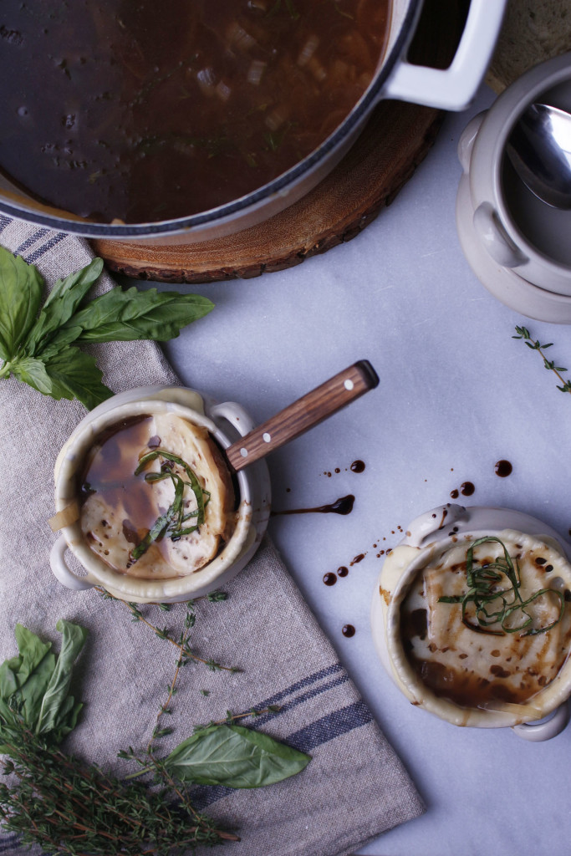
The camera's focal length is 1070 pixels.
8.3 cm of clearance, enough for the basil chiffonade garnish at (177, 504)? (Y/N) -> Y
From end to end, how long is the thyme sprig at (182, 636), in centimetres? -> approx. 9.9 cm
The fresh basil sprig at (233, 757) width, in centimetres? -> approx. 3.6 cm
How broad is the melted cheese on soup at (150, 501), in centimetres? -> approx. 8.4 cm
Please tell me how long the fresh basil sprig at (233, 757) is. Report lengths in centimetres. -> approx. 8.5 cm
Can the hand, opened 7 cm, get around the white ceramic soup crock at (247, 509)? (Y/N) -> N
